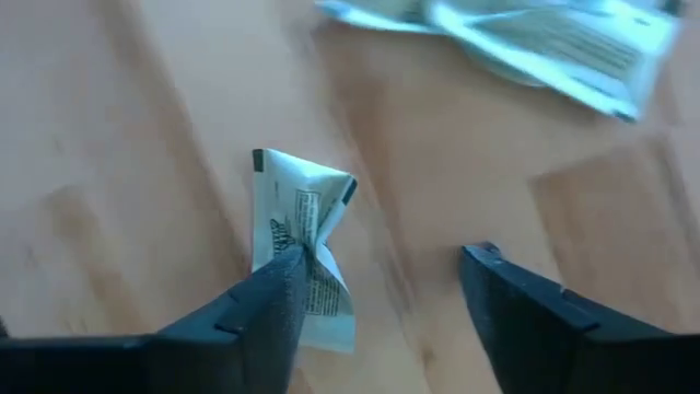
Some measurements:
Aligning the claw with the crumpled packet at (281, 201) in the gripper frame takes 0.031 meters to the left and 0.018 meters up.
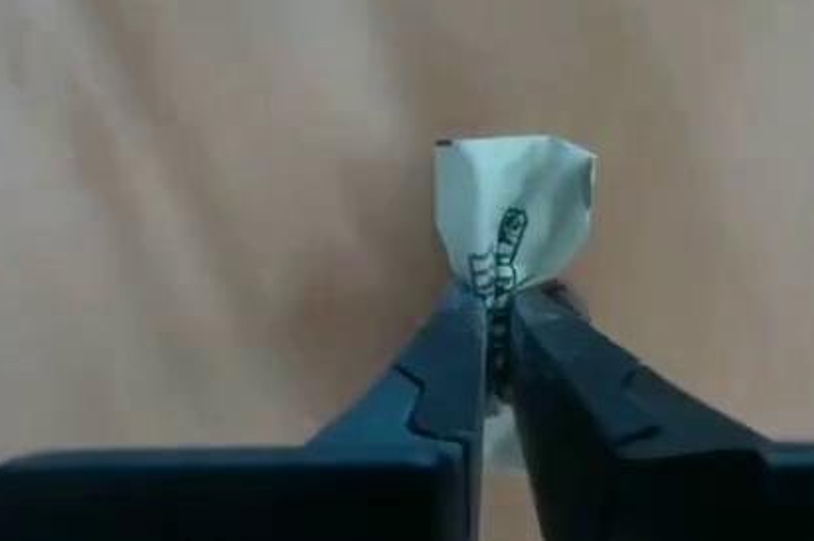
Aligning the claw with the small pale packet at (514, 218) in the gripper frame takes 0.002 meters to the right and 0.018 meters up.
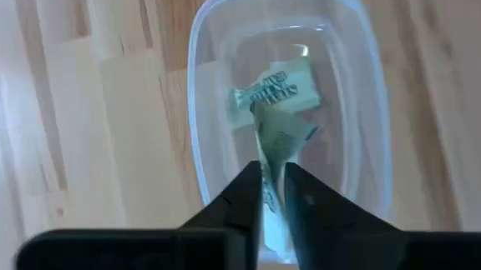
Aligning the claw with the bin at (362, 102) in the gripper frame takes 0.063 meters to the right and 0.011 meters up.
